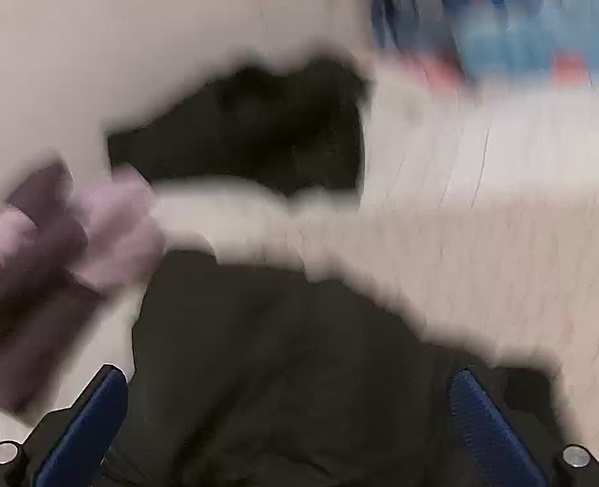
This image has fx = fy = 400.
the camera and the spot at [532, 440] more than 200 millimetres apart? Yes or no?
No
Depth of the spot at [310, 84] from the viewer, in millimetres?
That's 658 millimetres.
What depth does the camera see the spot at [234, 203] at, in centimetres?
67.3 centimetres or so.
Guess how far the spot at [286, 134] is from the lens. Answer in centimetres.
Roughly 68.3 centimetres from the viewpoint.
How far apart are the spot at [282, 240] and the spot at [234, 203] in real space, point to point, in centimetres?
Close to 11.0 centimetres.
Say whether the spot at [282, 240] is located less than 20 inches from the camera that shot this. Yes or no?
No
